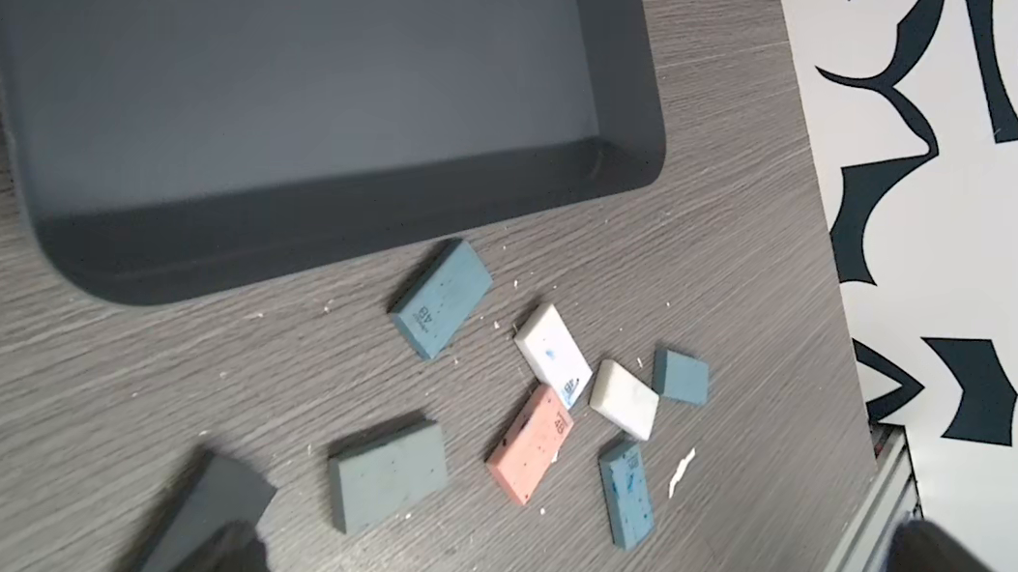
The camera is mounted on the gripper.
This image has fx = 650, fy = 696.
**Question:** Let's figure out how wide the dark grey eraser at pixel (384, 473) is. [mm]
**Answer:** My estimate is 28mm.

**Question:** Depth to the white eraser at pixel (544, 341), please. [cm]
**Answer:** Maybe 31.6cm.

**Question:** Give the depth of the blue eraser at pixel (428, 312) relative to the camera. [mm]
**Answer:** Approximately 268mm.

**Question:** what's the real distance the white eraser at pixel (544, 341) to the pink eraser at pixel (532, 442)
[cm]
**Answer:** I'd say 4.4cm.

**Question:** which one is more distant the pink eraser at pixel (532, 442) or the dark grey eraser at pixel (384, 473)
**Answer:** The pink eraser is further away.

